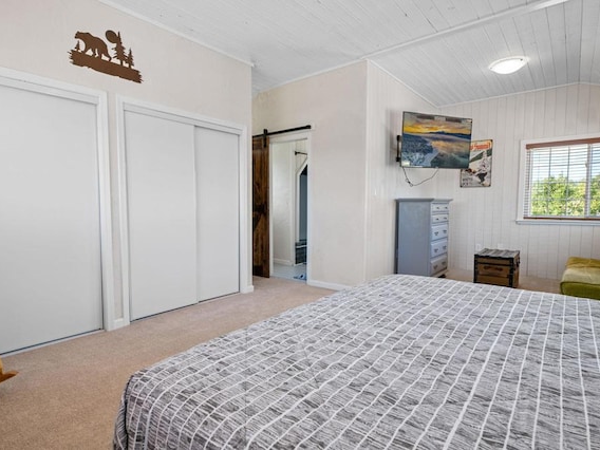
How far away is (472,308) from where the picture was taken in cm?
159

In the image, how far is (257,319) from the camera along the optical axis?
3063 mm

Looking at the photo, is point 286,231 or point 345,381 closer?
point 345,381

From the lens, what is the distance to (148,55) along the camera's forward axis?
2.92 meters

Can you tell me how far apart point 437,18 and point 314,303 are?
2.89 meters

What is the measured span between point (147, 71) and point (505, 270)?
438 cm

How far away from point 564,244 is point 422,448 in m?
5.34

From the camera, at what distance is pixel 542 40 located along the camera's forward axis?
11.2ft

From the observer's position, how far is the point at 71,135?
253cm

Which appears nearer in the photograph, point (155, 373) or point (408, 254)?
point (155, 373)

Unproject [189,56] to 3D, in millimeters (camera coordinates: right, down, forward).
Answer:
(-1112, -1691, 3258)

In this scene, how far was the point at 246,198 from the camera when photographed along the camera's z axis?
13.0 feet

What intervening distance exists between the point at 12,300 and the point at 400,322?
2.66 metres

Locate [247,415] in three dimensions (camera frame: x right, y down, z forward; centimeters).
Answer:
(-12, 45, 77)

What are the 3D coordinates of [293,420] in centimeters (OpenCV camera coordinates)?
(-2, 45, 75)

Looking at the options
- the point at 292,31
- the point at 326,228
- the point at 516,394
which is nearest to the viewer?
the point at 516,394

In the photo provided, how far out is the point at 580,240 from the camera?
4.64 metres

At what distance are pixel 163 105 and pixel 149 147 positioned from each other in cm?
42

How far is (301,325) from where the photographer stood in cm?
132

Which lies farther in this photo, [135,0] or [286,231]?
[286,231]

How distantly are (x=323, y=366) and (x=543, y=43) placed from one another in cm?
416

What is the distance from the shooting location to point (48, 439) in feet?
4.81

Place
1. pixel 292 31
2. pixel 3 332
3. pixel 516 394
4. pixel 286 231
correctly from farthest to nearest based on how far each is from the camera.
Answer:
pixel 286 231 → pixel 292 31 → pixel 3 332 → pixel 516 394
